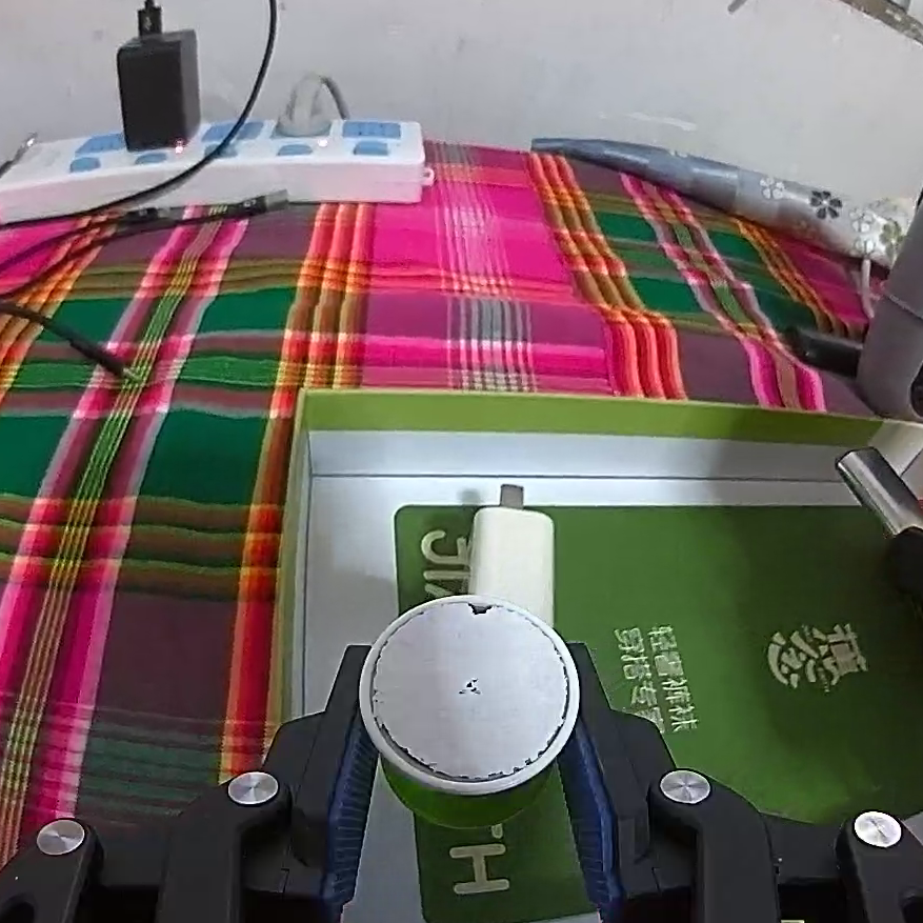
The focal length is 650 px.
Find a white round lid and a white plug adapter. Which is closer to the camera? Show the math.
White round lid: at (468, 695), depth ≈ 9.6 cm
White plug adapter: at (516, 550), depth ≈ 14.6 cm
Comparison: 9.6 < 14.6
Answer: white round lid
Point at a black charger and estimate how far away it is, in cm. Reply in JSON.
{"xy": [159, 91], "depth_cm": 27.0}
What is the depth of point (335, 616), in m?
0.165
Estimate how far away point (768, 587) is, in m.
0.189
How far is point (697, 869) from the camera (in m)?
0.063
